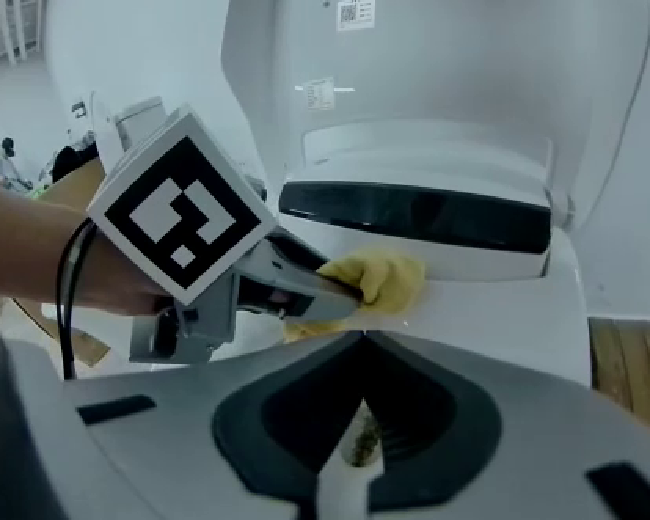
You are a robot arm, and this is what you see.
<question>Depth difference? pixel (368, 120) vs. the raised lid located at (454, 27). (in mm)</question>
<answer>104 millimetres</answer>
<question>what is distance of pixel (209, 214) to the camera
(in mm)</question>
<answer>101 millimetres</answer>
<question>Estimate the camera's range to pixel (423, 104). (in mm)</question>
<answer>201 millimetres</answer>
<question>Tell me how far into the scene pixel (441, 311) sits, measured from the camera. (in mm)</question>
<answer>189 millimetres</answer>
<question>Which sits further from the lens, pixel (366, 283) or pixel (346, 110)?</question>
<answer>pixel (346, 110)</answer>
<question>What is the distance between the camera and pixel (412, 22)? (in mm)</question>
<answer>158 millimetres</answer>
<question>Straight-line distance, the raised lid located at (454, 27) to pixel (441, 311)? (in mm)</question>
<answer>274 millimetres</answer>
<question>Estimate, in the real 3D scene, the distance from pixel (423, 104) to pixel (412, 22). (in mm)</question>
<answer>91 millimetres</answer>
